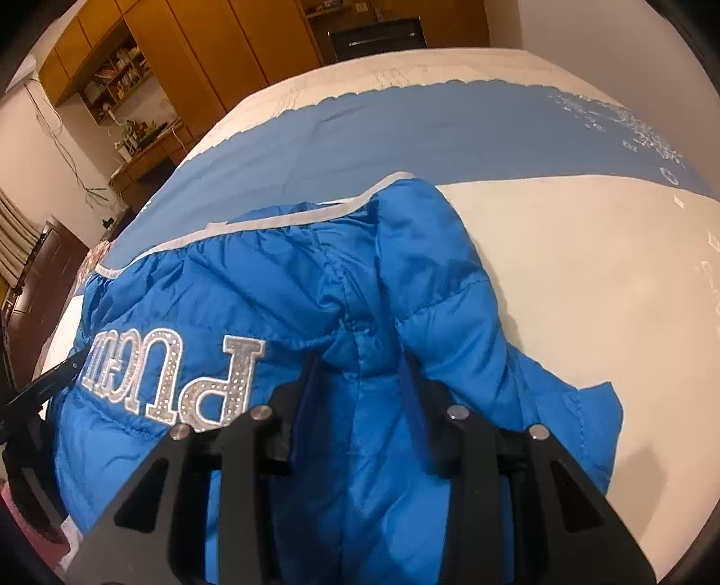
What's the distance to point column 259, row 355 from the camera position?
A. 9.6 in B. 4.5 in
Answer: B.
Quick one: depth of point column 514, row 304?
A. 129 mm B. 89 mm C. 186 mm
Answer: A.
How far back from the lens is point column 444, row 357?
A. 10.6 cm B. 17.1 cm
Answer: A.
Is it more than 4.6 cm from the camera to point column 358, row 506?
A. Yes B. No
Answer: A.
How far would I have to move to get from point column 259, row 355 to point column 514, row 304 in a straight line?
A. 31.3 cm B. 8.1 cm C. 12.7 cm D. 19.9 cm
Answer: C.
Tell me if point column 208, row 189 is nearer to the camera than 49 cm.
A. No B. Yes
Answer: B.
